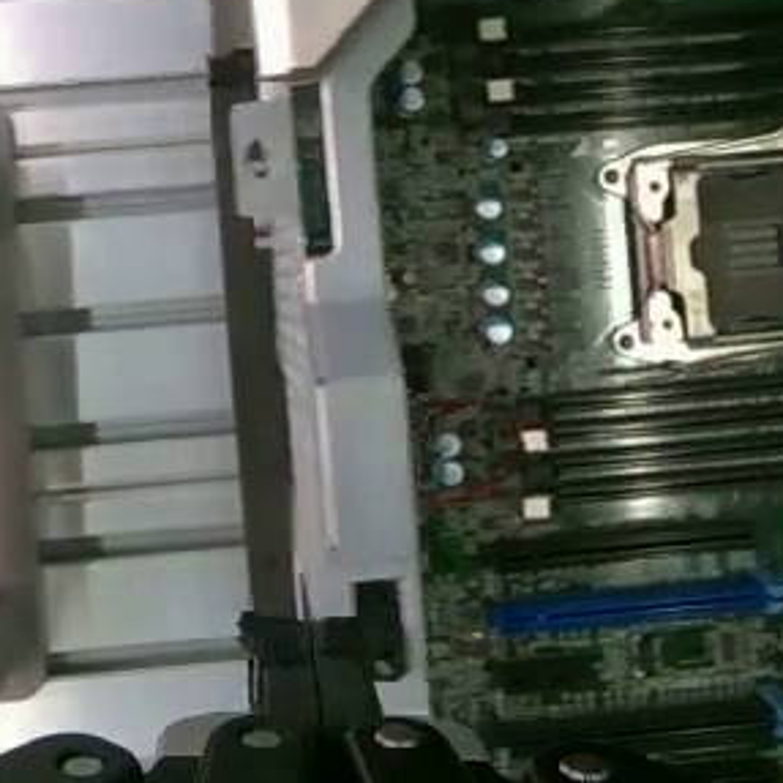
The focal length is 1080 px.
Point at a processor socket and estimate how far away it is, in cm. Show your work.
Location: (754, 230)
Edges: (743, 139), (761, 351)
Apparent size = sqrt((761 - 743)**2 + (351 - 139)**2) = 213 px
True size ~ 7.3 cm
Depth = focal length * true size / apparent size = 1080 * 7.3 / 213 = 37.0 cm
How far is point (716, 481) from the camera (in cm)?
36.4
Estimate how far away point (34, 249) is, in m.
0.381
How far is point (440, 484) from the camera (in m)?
0.363
